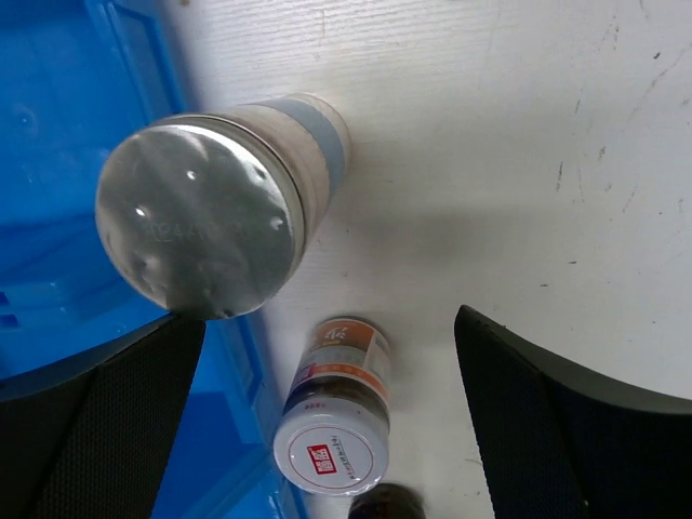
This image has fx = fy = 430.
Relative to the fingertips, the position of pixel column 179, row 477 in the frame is lower.
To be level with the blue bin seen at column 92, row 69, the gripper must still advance 6 in.
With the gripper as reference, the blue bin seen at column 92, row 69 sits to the left.
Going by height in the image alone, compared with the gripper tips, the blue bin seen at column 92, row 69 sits higher.
